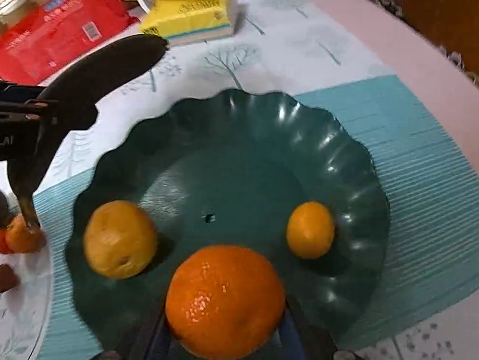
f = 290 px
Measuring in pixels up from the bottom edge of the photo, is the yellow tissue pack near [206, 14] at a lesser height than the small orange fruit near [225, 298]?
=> no
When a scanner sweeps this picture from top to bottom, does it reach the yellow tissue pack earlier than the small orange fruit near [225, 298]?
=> yes
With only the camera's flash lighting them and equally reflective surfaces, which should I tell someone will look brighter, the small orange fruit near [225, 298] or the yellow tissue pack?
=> the small orange fruit
